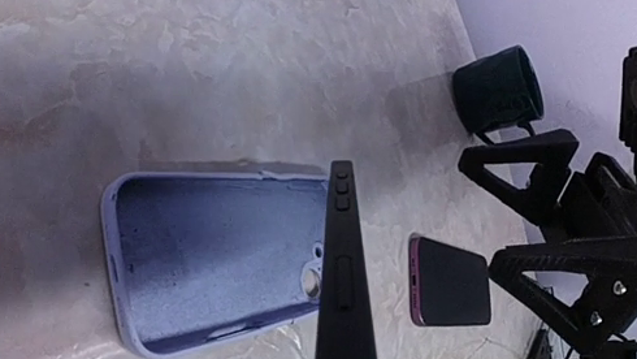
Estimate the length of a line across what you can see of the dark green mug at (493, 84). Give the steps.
True size ~ 8.2 cm
Edge pixels: (484, 57), (507, 126)
Size in the image = sqrt((507 - 484)**2 + (126 - 57)**2) = 73 px
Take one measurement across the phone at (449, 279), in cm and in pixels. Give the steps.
True size ~ 6.9 cm
Edge pixels: (449, 246), (450, 326)
Size in the image = sqrt((450 - 449)**2 + (326 - 246)**2) = 80 px
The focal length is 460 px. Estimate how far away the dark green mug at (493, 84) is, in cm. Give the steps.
Depth = focal length * true size / size in the image = 460 * 8.2 / 73 = 51.7 cm
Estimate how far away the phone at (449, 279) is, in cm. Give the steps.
Depth = focal length * true size / size in the image = 460 * 6.9 / 80 = 39.7 cm
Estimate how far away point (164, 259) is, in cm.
18.6
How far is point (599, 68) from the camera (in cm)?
58.8
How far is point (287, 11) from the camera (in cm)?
29.6
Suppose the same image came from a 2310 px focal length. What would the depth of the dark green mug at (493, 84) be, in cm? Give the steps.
Depth = focal length * true size / size in the image = 2310 * 8.2 / 73 = 259.5 cm
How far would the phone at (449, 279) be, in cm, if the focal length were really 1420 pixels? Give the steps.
Depth = focal length * true size / size in the image = 1420 * 6.9 / 80 = 122.5 cm
